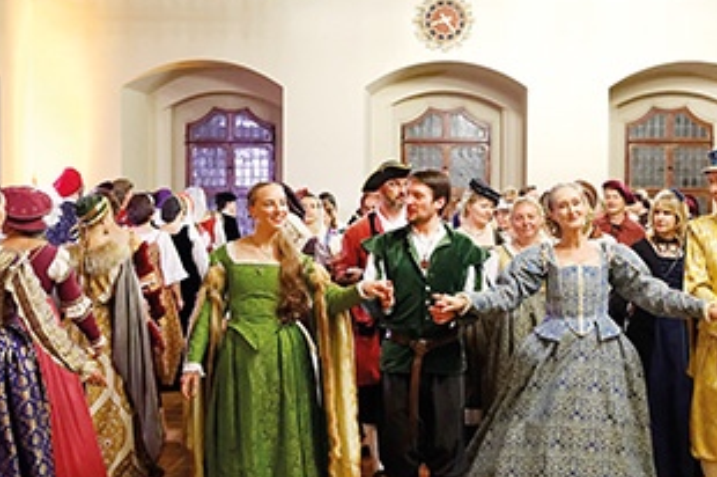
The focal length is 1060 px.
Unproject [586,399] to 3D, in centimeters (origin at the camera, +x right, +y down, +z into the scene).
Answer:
(86, 61, 390)

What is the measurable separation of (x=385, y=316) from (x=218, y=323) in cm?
64

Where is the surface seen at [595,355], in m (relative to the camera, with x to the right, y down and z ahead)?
(0.90, 0.44, 3.94)

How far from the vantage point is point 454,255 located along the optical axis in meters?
4.08

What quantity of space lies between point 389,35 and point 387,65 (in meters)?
0.34

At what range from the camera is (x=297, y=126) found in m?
12.0

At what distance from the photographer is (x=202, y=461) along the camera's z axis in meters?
4.14

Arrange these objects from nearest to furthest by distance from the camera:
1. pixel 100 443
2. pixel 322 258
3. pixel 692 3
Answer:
pixel 100 443, pixel 322 258, pixel 692 3

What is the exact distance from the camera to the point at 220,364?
4077mm

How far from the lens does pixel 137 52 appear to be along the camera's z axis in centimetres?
1217

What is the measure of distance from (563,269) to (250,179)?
9715 mm

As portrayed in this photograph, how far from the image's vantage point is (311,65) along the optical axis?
12.0 metres

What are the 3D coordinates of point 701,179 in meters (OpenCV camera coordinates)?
(4.26, -0.74, 12.78)

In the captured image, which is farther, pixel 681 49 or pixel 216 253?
pixel 681 49

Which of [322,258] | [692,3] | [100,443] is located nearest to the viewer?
[100,443]

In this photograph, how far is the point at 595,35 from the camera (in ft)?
38.3

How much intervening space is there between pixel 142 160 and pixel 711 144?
6907 millimetres

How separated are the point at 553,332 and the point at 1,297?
2034mm

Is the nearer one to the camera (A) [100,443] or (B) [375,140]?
(A) [100,443]

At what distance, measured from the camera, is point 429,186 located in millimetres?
4191

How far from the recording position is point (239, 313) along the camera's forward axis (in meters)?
4.11

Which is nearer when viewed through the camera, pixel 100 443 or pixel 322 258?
pixel 100 443

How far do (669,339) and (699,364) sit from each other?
83 centimetres
